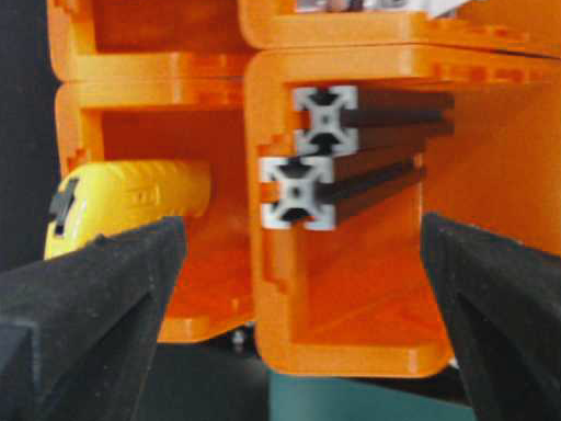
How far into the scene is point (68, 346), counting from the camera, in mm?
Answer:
Estimated at 91 millimeters.
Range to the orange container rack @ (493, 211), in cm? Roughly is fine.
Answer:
It's roughly 33 centimeters from the lens.
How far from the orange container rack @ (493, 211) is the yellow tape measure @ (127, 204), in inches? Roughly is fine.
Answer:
Close to 7 inches.
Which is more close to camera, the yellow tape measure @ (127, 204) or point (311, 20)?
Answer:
Looks like point (311, 20).
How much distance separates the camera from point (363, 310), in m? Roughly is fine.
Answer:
Roughly 0.26 meters.
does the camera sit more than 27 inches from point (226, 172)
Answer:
no
